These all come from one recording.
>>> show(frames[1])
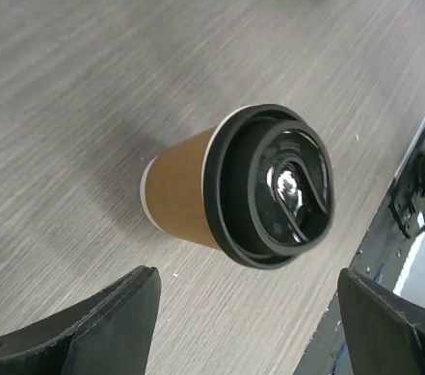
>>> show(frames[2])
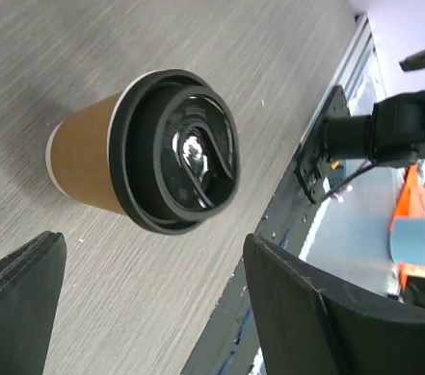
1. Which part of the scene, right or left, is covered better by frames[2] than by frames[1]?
right
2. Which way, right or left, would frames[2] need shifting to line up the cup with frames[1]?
right
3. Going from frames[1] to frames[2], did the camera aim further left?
no
